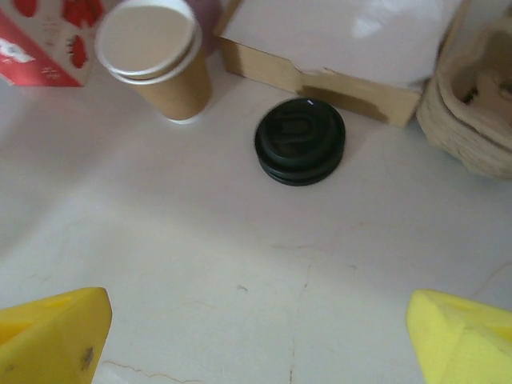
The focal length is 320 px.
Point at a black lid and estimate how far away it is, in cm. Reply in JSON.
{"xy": [299, 140], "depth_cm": 29.1}
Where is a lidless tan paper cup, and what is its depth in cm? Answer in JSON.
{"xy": [180, 94], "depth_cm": 29.6}
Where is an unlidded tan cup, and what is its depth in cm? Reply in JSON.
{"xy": [162, 64], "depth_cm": 25.2}
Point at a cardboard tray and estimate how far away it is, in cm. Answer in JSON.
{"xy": [390, 104], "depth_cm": 28.7}
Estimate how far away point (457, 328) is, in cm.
7.3
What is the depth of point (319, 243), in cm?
29.0
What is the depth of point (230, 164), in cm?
33.0
